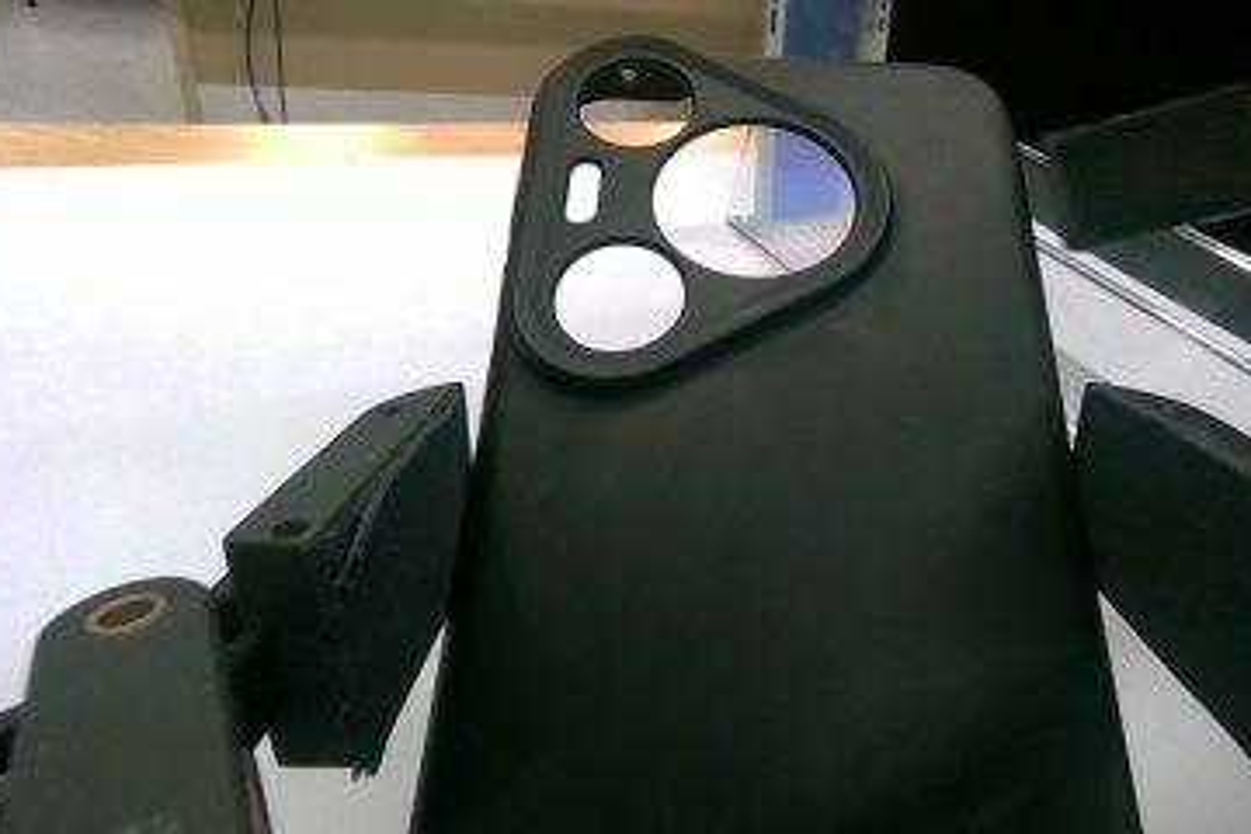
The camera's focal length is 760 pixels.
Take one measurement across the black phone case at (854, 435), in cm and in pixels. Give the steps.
True size ≈ 7.2 cm
Endpoints: (479, 434), (1063, 437)
Apparent size = √((1063 − 479)² + (437 − 434)²) = 584 px
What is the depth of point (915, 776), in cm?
7.8
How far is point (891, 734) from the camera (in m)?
0.079
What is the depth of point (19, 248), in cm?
25.9
